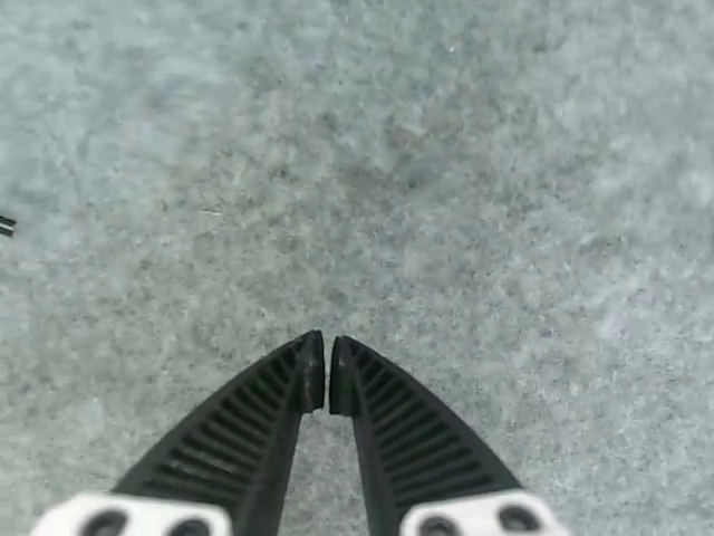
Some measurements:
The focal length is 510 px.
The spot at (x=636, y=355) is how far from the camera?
0.155m or so.
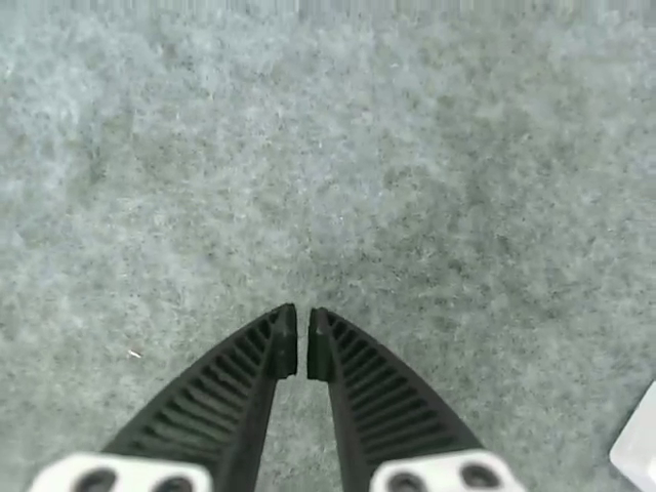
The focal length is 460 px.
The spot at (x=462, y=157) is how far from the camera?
0.168m or so.
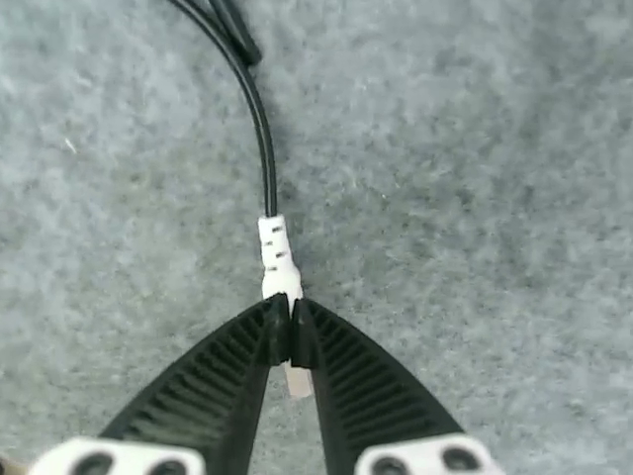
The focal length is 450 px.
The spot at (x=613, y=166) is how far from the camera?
0.142m or so.
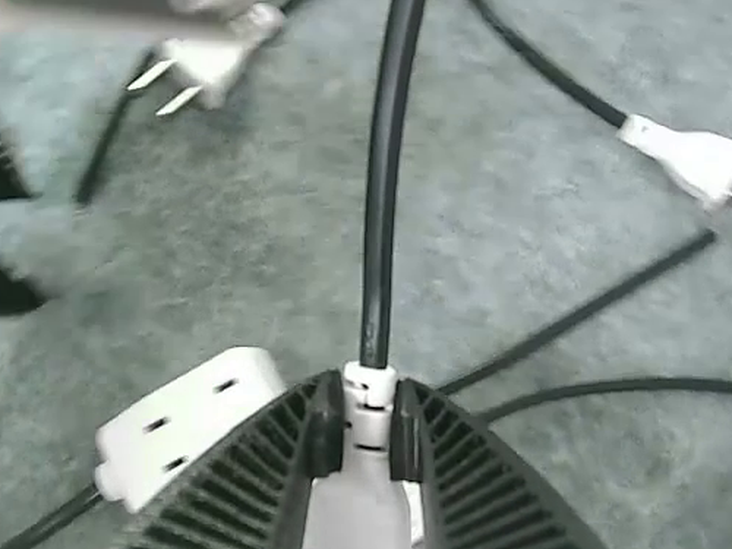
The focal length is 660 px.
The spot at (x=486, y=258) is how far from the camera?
0.220m or so.
